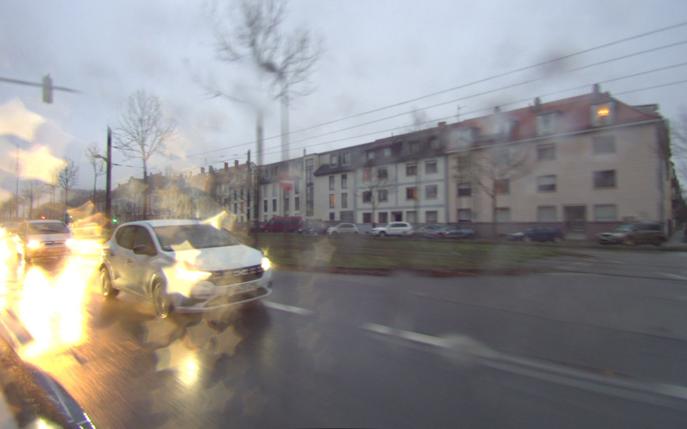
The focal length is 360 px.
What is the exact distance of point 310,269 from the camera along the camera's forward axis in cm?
987

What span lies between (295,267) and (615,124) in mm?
33937

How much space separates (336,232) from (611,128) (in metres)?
27.3

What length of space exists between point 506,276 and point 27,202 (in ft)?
283

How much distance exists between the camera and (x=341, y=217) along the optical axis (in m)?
55.1

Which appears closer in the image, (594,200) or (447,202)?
(594,200)

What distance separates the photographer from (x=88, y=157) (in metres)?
31.2

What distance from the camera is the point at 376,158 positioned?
51.4 m

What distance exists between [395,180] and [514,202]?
15330 millimetres

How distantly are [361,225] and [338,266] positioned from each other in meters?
42.0

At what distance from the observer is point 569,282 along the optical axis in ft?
25.2

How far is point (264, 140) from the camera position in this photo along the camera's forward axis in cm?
1139

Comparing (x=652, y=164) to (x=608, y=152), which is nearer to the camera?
(x=652, y=164)

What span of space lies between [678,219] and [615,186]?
6240 centimetres

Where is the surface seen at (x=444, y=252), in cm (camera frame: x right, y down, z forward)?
(451, 165, 1518)

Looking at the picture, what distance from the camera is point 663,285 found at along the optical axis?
7.16 m

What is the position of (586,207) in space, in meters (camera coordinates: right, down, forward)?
(23.65, -0.51, 34.05)

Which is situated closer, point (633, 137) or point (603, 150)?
point (633, 137)

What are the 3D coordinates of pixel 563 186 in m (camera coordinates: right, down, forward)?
(21.42, -2.45, 33.98)

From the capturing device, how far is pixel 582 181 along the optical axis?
32.9m

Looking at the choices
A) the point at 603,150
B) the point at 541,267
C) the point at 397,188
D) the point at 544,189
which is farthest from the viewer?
the point at 397,188

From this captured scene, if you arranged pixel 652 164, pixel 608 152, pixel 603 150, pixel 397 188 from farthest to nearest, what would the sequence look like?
pixel 397 188 > pixel 603 150 > pixel 608 152 > pixel 652 164

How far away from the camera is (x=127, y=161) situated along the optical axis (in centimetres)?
2323
